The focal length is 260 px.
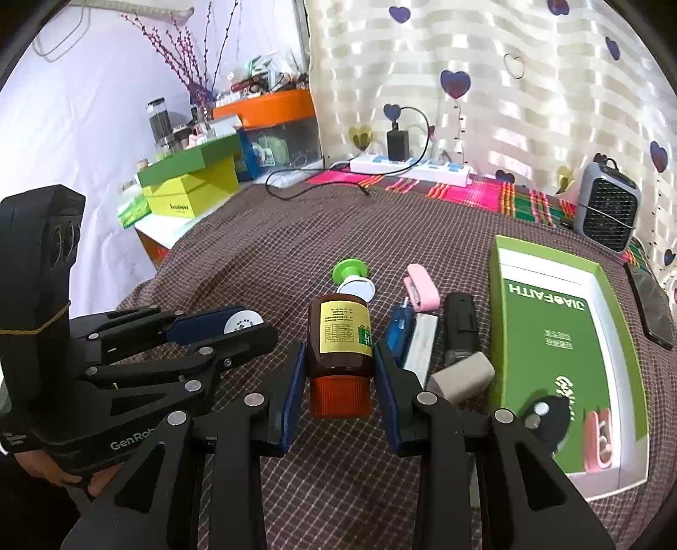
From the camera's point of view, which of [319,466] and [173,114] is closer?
[319,466]

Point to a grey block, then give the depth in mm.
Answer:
(461, 377), 139 mm

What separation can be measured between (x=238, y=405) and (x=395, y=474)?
0.113 m

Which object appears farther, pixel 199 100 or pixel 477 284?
pixel 199 100

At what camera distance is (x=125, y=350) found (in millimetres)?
114

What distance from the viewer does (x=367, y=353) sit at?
0.110 metres

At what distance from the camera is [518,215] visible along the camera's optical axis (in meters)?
0.341

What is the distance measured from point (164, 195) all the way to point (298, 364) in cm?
59.8

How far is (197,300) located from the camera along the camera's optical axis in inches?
10.48

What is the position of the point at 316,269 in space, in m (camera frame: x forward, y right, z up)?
(0.283, -0.023, 0.016)

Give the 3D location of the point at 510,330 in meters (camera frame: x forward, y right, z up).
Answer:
(0.185, 0.149, -0.040)

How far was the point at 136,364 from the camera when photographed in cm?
8.6

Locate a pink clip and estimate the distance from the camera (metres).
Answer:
(419, 288), 0.213 metres

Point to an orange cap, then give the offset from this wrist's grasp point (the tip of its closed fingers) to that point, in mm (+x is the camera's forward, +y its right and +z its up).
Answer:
(341, 398), offset (-29, 1, -11)

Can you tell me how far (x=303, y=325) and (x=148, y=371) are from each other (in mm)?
150

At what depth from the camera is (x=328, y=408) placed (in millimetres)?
99

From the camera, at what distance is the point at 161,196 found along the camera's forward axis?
0.501m

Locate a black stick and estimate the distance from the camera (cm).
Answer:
(459, 326), 17.9 cm

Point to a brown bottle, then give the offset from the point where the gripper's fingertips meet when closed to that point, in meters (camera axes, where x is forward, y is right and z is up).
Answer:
(341, 339), offset (-0.020, 0.001, 0.013)

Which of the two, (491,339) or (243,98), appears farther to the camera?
(243,98)

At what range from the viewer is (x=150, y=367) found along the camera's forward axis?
88 millimetres

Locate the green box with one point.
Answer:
[564,338]

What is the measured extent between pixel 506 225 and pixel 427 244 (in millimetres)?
148
